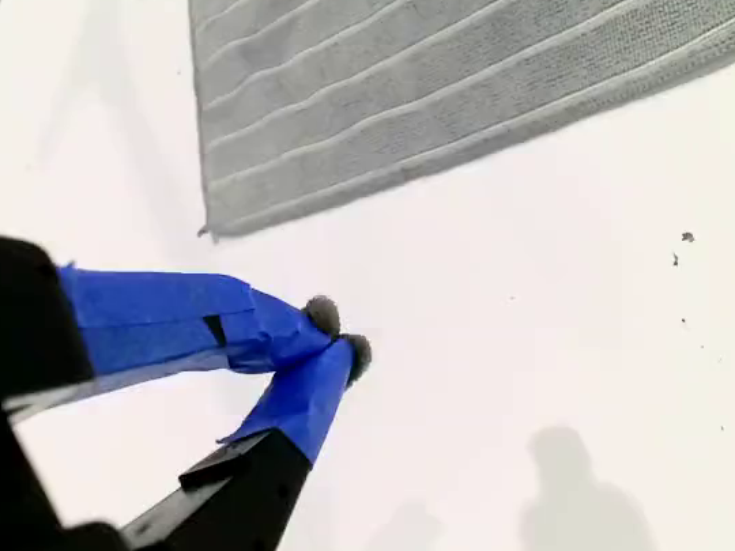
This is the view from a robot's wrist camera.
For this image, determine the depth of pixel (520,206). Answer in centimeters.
Its depth is about 25 cm.
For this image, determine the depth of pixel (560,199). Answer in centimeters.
Its depth is about 24 cm.
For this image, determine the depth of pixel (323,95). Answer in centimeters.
Its depth is about 33 cm.
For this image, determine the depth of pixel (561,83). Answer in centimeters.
Its depth is about 24 cm.
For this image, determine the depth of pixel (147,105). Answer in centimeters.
Its depth is about 46 cm.
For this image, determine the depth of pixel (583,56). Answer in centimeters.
Its depth is about 24 cm.
